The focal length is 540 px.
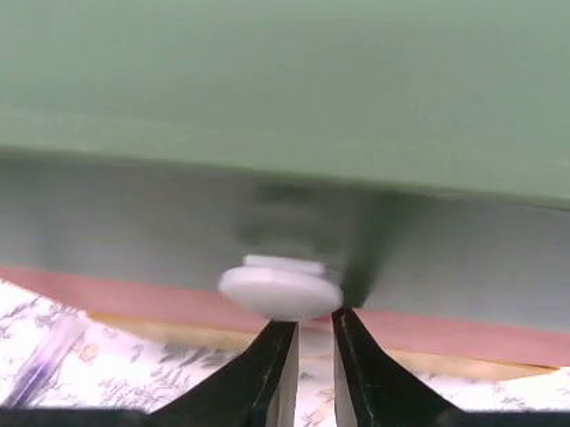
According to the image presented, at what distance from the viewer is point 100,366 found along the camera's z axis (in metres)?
0.281

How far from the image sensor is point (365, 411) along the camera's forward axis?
0.254 ft

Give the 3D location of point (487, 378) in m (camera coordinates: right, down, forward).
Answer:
(0.099, 0.081, 0.253)

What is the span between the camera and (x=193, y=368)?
0.276 metres

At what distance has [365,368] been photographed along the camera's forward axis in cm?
9.7

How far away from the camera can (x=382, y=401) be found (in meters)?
0.081

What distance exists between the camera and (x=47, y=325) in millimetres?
292

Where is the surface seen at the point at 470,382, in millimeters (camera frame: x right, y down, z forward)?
(94, 85, 260)

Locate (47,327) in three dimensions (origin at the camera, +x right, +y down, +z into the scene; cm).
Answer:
(-12.7, 6.2, 29.2)

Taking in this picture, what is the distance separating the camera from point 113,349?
28.4cm

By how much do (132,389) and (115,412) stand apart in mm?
262

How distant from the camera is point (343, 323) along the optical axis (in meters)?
0.128

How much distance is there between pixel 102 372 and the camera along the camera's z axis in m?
0.280
